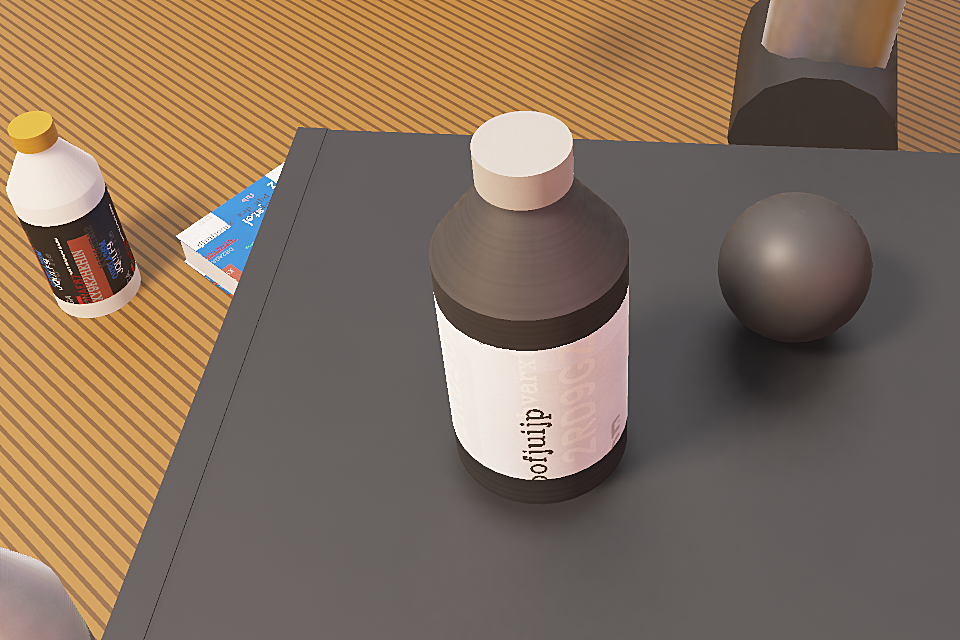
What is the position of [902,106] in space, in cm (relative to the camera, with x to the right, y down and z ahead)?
(34.5, -17.4, 104.7)

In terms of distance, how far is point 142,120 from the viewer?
1113mm

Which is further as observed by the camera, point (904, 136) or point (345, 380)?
point (904, 136)

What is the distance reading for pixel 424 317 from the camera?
0.521 meters

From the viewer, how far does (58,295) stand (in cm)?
94.5

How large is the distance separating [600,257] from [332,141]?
24.7cm

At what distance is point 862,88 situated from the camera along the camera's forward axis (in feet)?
2.635

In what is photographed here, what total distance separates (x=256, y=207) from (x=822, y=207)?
596 millimetres

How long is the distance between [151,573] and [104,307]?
53.7 centimetres

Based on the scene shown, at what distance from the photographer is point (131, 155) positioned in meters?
1.081

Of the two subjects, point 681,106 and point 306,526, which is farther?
point 681,106

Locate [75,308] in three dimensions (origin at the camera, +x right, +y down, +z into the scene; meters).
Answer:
(-0.299, -0.009, 0.948)

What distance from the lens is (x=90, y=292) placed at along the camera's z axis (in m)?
0.935

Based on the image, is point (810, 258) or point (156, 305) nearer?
point (810, 258)

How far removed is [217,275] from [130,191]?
148 mm

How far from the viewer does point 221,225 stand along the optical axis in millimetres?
971

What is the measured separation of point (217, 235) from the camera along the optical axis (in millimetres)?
964

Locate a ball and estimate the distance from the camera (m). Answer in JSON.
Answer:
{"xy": [795, 267], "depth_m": 0.457}
